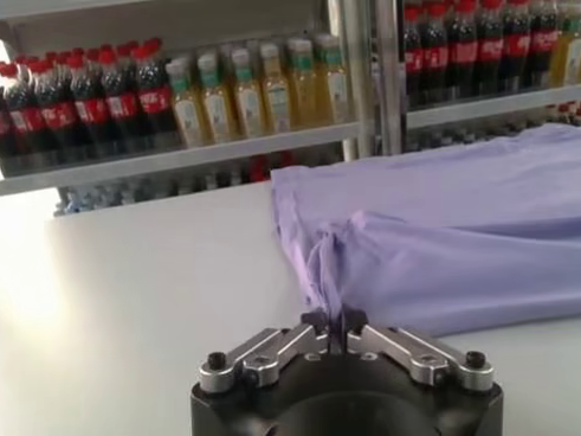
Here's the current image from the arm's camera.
Q1. Does the gap between the lens and the spot at pixel [52, 404] exceed 15 inches? Answer in JSON.
A1. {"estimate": false}

Q2. Tell me whether the spot at pixel [82, 232] is closer to the camera than the spot at pixel [195, 179]. Answer in JSON.
A2. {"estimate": true}

Q3. Distance of the spot at pixel [470, 74] from the lens? I need it in inches. Answer in JSON.
A3. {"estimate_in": 37.7}

Q4. Calculate the distance from the spot at pixel [195, 179] to the spot at pixel [82, 232]. I need it in inches. Answer in JSON.
A4. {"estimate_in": 32.6}

Q5. Quick one: the spot at pixel [30, 241] or the spot at pixel [484, 311], which is farther out from the camera? Answer in JSON.
A5. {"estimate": "spot at pixel [30, 241]"}

